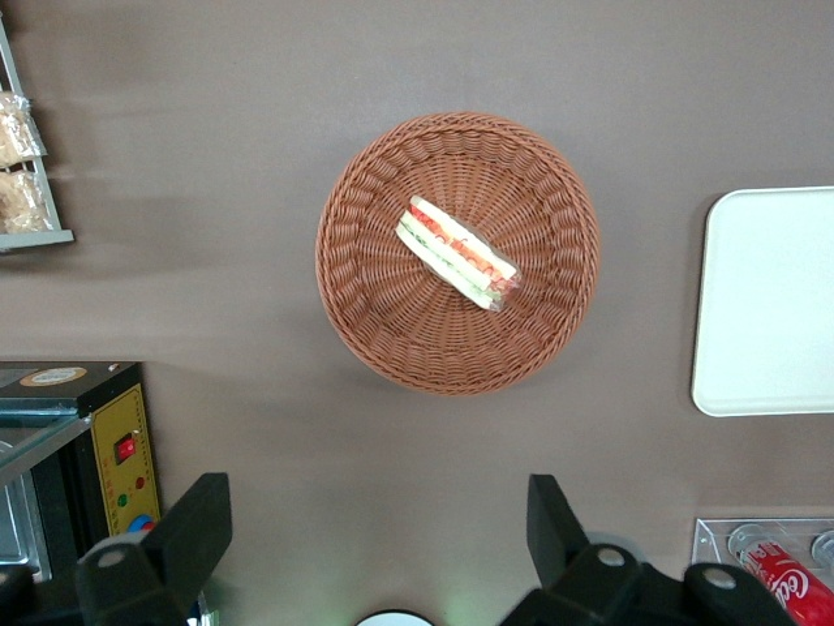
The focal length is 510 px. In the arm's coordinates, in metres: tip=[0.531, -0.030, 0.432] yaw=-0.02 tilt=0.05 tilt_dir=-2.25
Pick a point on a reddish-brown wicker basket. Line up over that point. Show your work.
Reddish-brown wicker basket: pixel (490, 172)
Going straight down, the gripper lands at: (419, 290)
Error right in the picture ≈ 0.077 m
Error up in the picture ≈ 0.127 m
Picture right, in the arm's axes = (cos(yaw), sin(yaw)) = (cos(-0.02), sin(-0.02)) = (1.000, -0.020)
Picture up, in the arm's axes = (-sin(yaw), cos(yaw)) = (0.020, 1.000)
Move = error right × picture right + error up × picture up = 0.077 × (1.000, -0.020) + 0.127 × (0.020, 1.000) = (0.080, 0.125) m
New position = tip + move = (0.531, -0.030) + (0.080, 0.125) = (0.611, 0.095) m
Distance to move = √(0.080² + 0.125²) = 0.148 m
Already lined up (within 0.02 m)? 0.148 ≥ 0.02, so no
